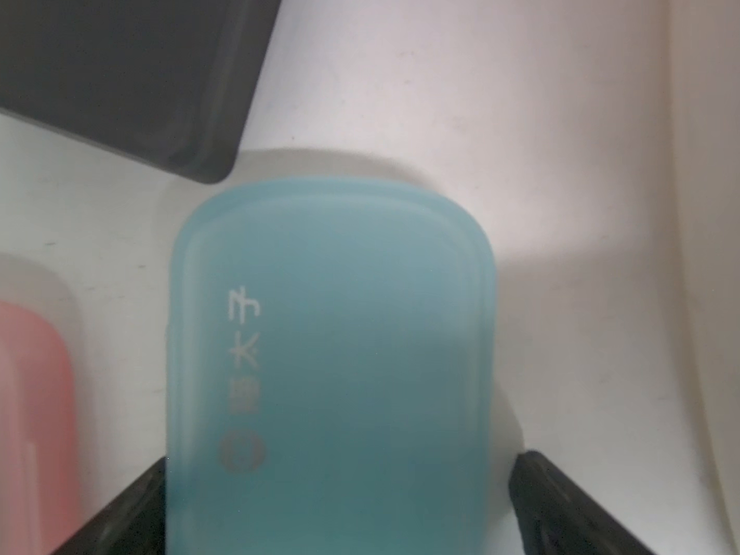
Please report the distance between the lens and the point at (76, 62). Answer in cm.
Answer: 6.4 centimetres.
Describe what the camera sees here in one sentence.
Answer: A light blue plastic container with rounded corners sits on a whitish surface between dark gripper fingers, with part of a dark object at the upper left and part of a pink one at the left edge.
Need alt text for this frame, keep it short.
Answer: Wrist-camera view of a gripper around a blue plastic container on a pale surface.
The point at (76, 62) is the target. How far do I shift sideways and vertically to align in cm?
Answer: Left: 5.1 centimetres; up: 9.1 centimetres.
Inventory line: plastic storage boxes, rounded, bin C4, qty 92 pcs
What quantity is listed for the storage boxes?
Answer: 92 pcs
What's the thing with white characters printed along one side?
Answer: a rounded plastic container or lid
